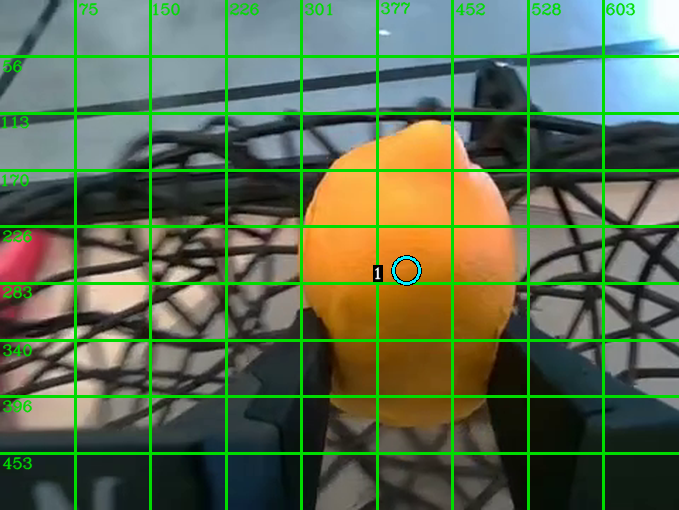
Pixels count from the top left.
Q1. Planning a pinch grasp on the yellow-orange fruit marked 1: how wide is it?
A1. 4 cm

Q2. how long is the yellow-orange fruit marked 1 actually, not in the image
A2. 6 cm

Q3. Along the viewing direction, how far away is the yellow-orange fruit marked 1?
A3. 8 cm

